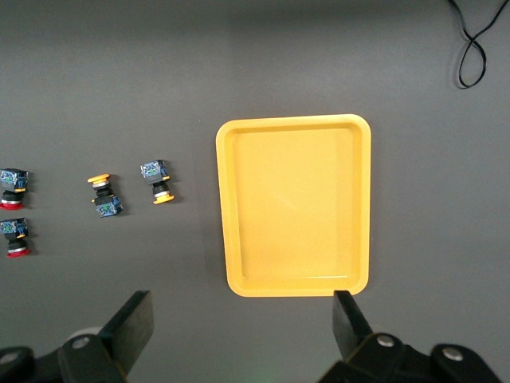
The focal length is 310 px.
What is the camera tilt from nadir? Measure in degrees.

About 12 degrees

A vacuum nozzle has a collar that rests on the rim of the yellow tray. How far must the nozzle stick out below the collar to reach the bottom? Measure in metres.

About 0.03 m

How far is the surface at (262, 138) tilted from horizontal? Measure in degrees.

About 2 degrees

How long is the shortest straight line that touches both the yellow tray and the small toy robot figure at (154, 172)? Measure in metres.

About 0.09 m

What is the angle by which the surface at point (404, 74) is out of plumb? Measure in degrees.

About 90 degrees

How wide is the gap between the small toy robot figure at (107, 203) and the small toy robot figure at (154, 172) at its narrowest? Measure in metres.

About 0.07 m

